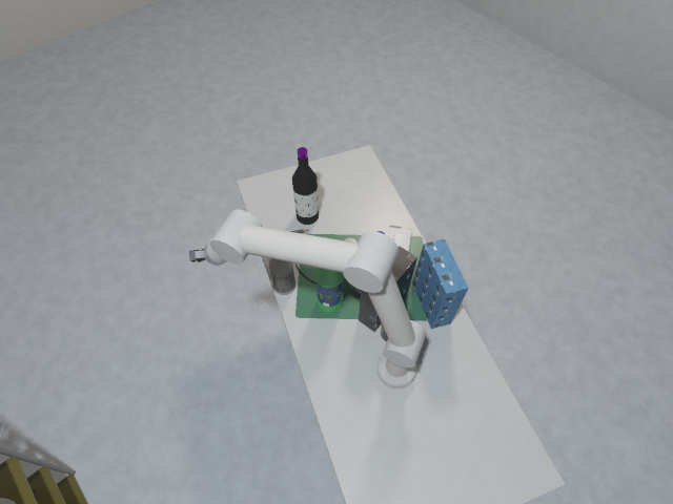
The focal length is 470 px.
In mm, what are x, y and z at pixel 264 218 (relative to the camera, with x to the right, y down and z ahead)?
(-241, -111, 1569)

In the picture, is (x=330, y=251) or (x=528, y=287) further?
(x=528, y=287)

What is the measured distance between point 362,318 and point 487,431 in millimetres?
435

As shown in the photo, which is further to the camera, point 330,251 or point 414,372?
point 414,372

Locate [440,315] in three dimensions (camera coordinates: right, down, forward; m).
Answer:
(0.283, 0.174, 1.282)

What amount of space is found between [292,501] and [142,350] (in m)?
0.950

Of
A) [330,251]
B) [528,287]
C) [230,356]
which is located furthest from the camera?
[528,287]

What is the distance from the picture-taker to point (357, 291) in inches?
55.77

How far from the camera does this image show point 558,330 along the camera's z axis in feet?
7.260

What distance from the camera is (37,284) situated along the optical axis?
2.343m

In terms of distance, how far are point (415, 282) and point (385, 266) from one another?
561mm

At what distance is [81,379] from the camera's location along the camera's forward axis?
2080 millimetres

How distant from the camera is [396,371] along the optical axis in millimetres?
1203

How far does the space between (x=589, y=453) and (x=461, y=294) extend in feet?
4.074

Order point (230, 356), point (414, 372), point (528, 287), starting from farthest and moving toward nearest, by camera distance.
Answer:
point (528, 287) > point (230, 356) > point (414, 372)

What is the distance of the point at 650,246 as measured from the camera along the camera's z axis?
247.4cm

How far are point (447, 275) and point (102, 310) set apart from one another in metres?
1.786

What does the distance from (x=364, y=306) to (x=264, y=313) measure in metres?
1.087

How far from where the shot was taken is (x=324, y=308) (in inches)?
53.77

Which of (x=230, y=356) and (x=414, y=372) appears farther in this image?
(x=230, y=356)

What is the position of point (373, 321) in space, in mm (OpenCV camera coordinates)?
(103, 194, 1298)

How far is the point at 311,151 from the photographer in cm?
284.5

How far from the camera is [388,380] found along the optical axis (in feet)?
4.056
